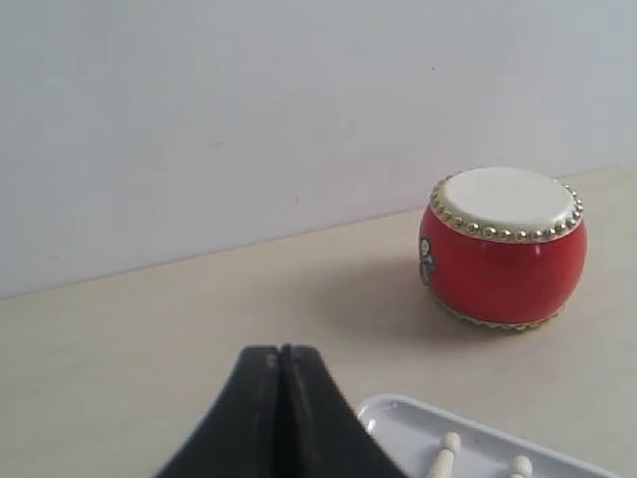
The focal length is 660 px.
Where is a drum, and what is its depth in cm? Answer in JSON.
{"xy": [501, 230], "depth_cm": 53.3}
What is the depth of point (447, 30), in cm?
67.0
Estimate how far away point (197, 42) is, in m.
0.599
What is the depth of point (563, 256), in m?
0.538
